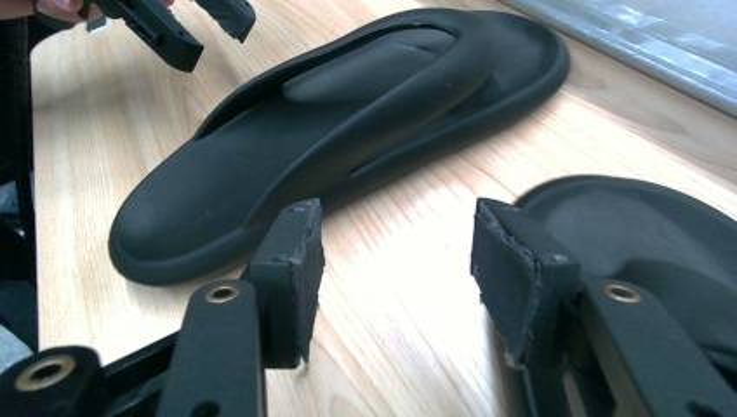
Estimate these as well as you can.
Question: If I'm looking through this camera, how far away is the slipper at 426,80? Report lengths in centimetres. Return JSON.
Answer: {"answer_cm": 17.4}

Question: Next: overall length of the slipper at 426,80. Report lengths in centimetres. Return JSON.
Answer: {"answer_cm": 28.4}

